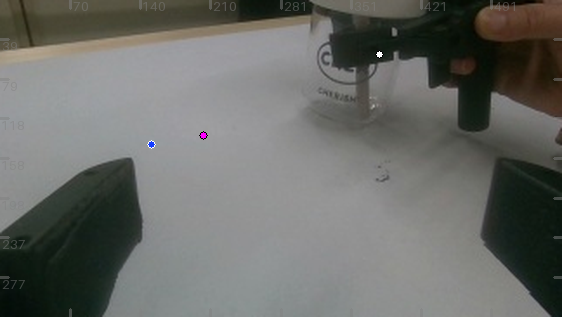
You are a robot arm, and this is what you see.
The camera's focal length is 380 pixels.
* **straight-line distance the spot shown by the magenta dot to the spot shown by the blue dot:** 3.7cm.
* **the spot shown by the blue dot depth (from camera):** 25.1cm.
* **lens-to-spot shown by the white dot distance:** 24.1cm.
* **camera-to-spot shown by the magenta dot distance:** 26.8cm.
